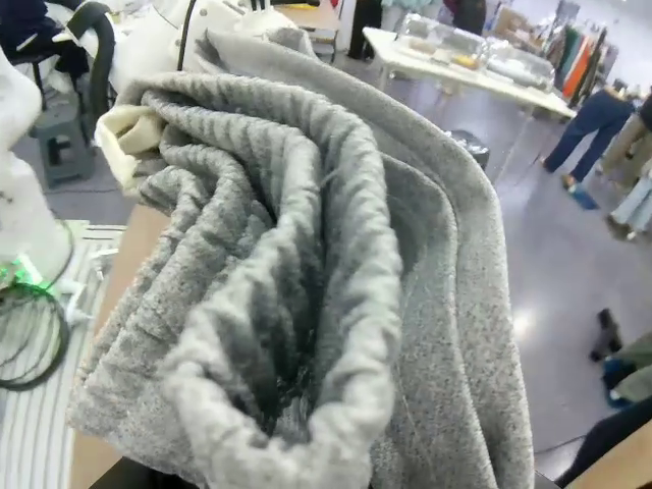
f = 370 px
**Question:** depth of the spot at pixel (x=483, y=55)
**Answer:** 1.57 metres

**Question:** What is the direct line distance between the spot at pixel (x=357, y=35) and the spot at pixel (x=92, y=222)?
**Answer:** 3.53 metres

**Question:** distance camera the spot at pixel (x=511, y=241)
**Answer:** 2.10 metres

**Question:** What is the depth value of the spot at pixel (x=531, y=351)?
**Answer:** 1.57 metres

**Question:** Of the spot at pixel (x=357, y=35) and the spot at pixel (x=92, y=222), which sits deeper in the scene?
**Answer:** The spot at pixel (x=357, y=35)

**Question:** Do you think the spot at pixel (x=20, y=252) or the spot at pixel (x=552, y=284) is closer to the camera?
**Answer:** The spot at pixel (x=20, y=252)

